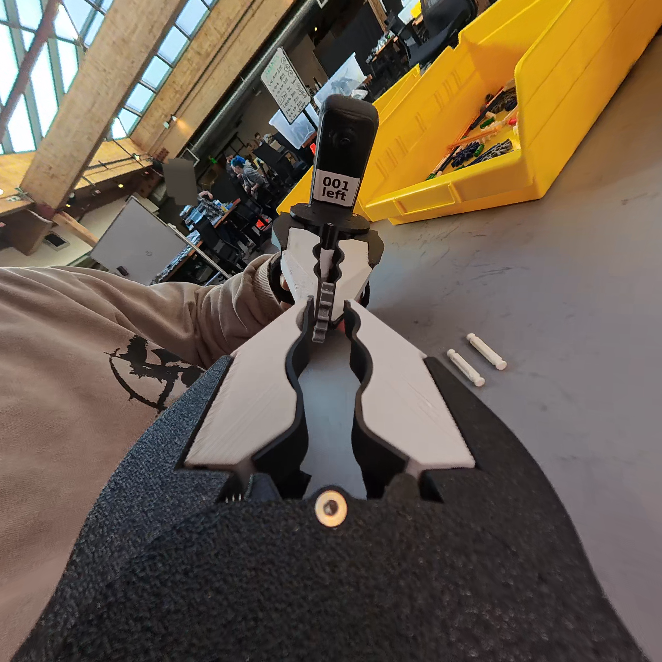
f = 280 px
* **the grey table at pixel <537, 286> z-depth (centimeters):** 18.7
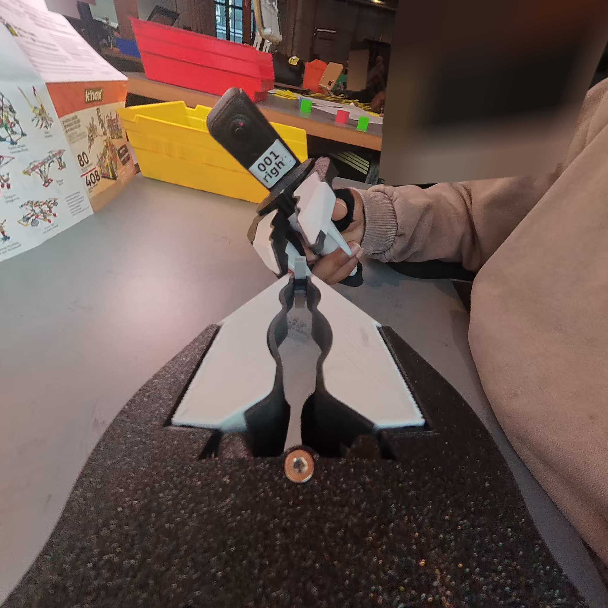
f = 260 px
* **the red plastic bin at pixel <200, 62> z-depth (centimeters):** 59.1
